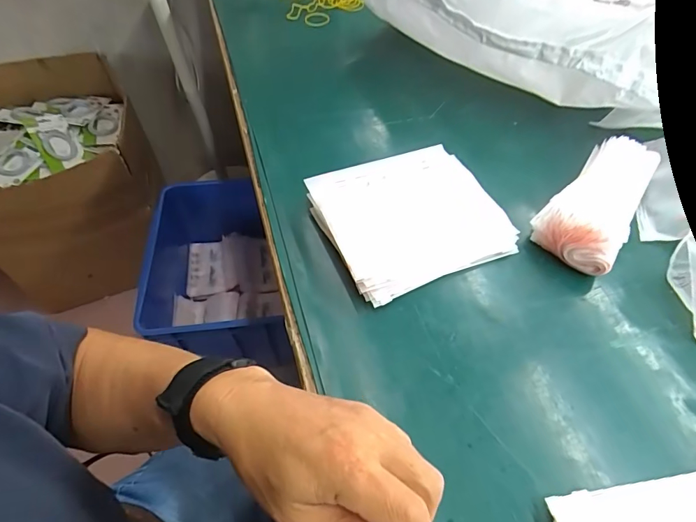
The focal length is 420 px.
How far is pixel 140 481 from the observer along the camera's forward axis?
0.499 meters

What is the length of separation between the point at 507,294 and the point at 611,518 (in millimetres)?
209

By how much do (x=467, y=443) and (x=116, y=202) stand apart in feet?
3.242

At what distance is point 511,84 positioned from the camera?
2.074 feet

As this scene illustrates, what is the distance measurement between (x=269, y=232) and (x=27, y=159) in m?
0.981

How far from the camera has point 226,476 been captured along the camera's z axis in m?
0.512

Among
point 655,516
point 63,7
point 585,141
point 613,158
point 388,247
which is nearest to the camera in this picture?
point 655,516

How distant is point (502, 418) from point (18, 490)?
1.125ft

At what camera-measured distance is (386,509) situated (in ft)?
0.679

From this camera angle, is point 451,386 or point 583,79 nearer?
point 451,386

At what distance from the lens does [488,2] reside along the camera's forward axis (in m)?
0.556

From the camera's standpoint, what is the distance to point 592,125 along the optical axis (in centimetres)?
61.6

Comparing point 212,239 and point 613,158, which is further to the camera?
point 212,239

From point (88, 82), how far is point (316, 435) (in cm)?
138.0

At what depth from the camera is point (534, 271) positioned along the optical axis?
1.542ft

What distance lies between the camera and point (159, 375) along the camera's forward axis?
29.9 centimetres

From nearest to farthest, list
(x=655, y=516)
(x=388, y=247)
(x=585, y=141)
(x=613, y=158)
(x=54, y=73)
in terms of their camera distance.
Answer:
(x=655, y=516), (x=388, y=247), (x=613, y=158), (x=585, y=141), (x=54, y=73)

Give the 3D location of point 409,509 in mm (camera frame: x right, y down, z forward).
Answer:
(31, 123, 207)

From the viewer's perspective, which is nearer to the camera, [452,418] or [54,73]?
[452,418]

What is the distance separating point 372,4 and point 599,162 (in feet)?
1.424

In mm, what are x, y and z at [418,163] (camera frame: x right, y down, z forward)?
(89, -122, 524)

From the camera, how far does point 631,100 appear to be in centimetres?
52.6

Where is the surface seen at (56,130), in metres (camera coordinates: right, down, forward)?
(-0.776, -0.348, 1.116)
